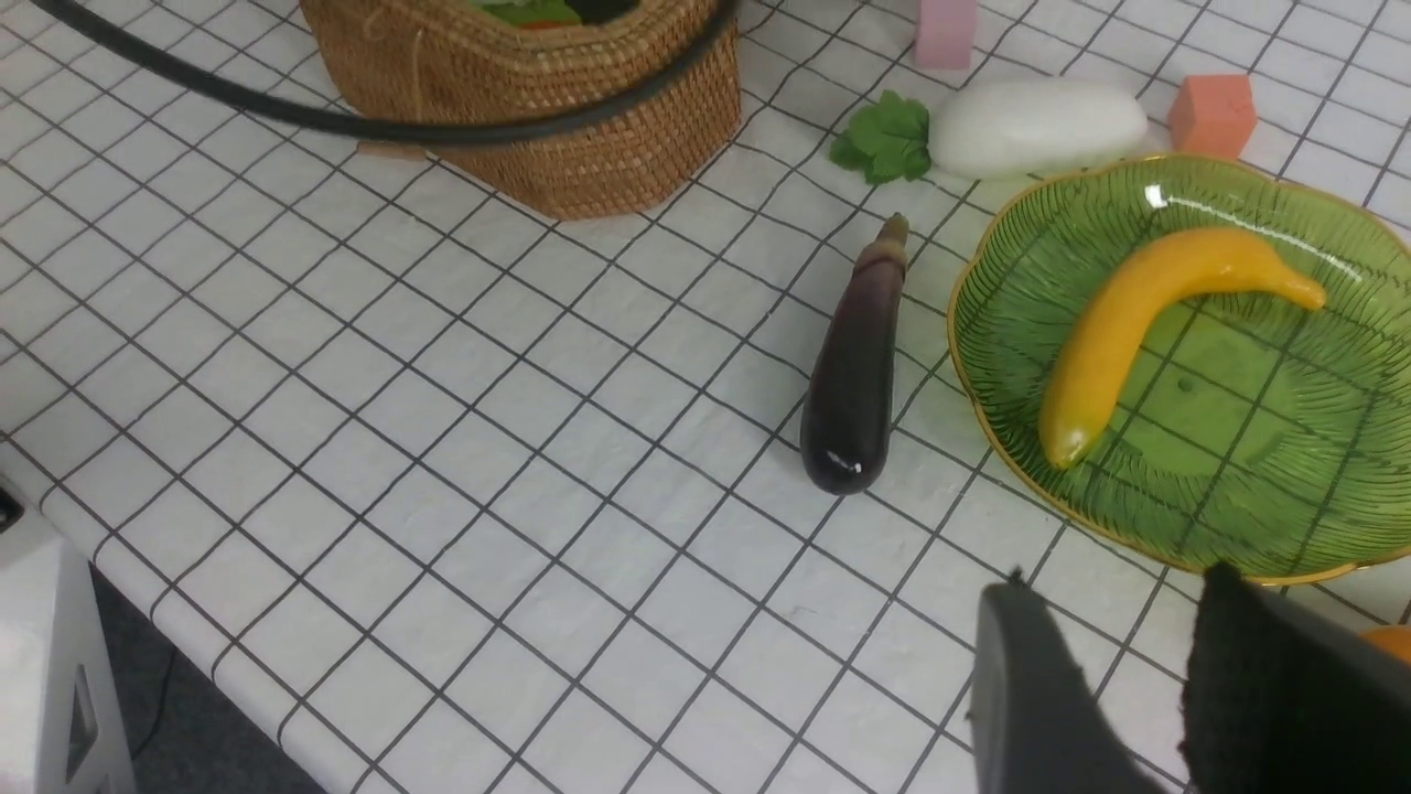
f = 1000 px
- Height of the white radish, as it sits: 0.047 m
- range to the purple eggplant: 0.484 m
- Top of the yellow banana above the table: 0.053 m
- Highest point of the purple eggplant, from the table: 0.037 m
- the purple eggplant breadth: 0.036 m
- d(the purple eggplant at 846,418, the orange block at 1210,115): 0.295 m
